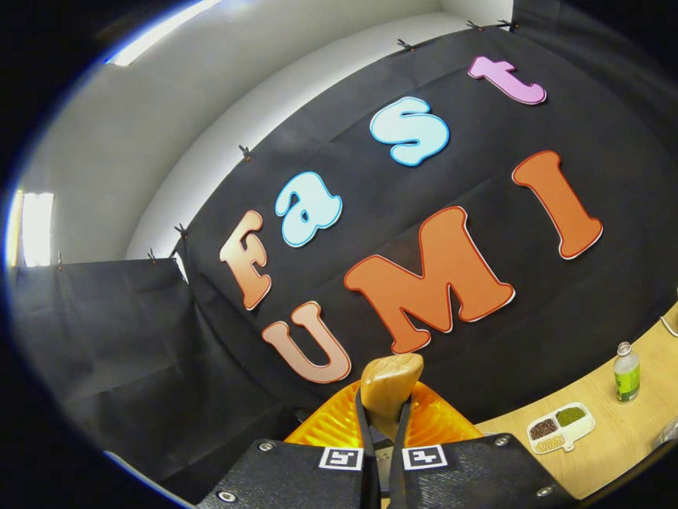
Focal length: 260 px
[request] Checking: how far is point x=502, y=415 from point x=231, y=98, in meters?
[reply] 1.767 meters
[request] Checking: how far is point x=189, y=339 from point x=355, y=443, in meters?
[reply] 1.103 meters
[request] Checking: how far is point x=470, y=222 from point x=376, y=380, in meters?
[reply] 0.552 meters
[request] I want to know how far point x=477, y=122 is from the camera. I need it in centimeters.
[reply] 51.6 centimeters
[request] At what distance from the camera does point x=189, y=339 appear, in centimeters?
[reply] 89.3 centimeters
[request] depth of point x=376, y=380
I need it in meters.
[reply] 0.102 meters
